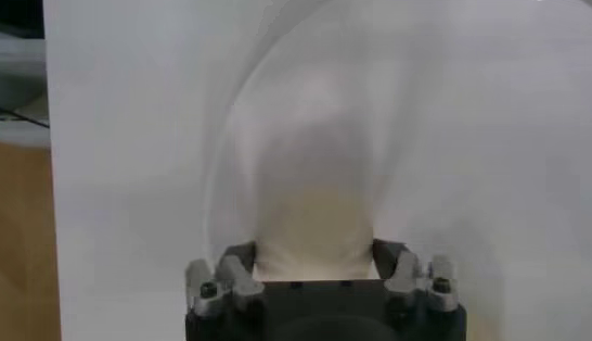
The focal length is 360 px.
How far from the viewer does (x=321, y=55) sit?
9.18 inches

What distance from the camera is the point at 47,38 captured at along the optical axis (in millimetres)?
251

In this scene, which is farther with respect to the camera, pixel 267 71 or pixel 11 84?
pixel 11 84

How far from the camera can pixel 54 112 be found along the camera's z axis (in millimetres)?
252

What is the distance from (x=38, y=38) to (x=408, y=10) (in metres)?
0.810

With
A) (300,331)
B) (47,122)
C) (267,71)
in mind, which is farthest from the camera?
(47,122)

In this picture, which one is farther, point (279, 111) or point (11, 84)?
point (11, 84)

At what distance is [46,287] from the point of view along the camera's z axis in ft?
3.351

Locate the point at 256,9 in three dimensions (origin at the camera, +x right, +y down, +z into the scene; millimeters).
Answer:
(-27, -112, 250)

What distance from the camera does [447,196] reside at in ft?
0.816

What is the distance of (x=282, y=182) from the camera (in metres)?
0.244

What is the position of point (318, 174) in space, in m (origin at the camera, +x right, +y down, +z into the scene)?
(0.015, 0.003, 0.246)

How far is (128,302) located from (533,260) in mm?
291

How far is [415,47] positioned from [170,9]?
0.560 feet

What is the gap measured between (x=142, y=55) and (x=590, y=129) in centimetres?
31.5

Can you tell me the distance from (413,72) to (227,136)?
5.21 inches

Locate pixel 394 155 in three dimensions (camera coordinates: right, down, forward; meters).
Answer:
(0.068, -0.010, 0.247)

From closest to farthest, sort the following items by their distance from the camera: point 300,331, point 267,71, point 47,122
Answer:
1. point 300,331
2. point 267,71
3. point 47,122

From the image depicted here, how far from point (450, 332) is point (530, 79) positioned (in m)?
0.191

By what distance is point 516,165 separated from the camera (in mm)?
246

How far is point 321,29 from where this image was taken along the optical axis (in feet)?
0.749

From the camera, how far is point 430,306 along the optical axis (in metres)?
0.149

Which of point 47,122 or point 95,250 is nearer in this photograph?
point 95,250
